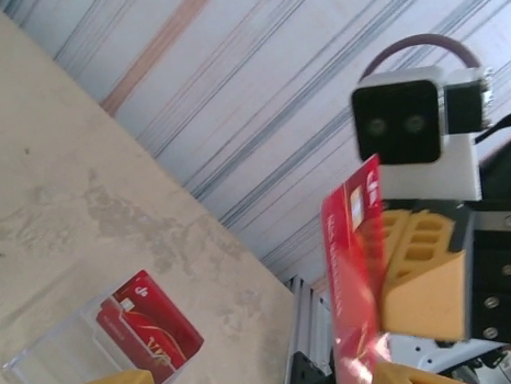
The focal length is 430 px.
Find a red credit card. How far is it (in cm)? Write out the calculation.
Location: (139, 317)
Opposite edges: (116, 290), (181, 366)
Apparent size = √((181 - 116)² + (366 - 290)²) = 100 px
True size ≈ 9.2 cm
Distance = focal length · true size / apparent size = 430 · 9.2 / 100 = 39.6 cm
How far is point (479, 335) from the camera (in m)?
0.201
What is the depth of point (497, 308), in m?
0.198
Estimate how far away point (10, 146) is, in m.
0.490
